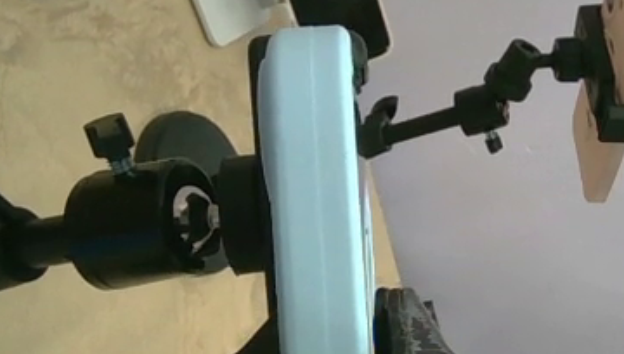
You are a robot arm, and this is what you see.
For point <448, 6> versus point <590, 141>, the deeper object is point <448, 6>.
For point <616, 117> versus point <543, 177>, the deeper object is point <543, 177>.
For point <448, 44> versus point <54, 339>, the deeper object is point <448, 44>.
A straight line from point <616, 117> to point <448, 6> would be 0.477 meters long.
As the crow flies, point <583, 23> to point <448, 44> is 0.423 meters.
The distance from the camera to point <583, 23> is 0.415 meters.
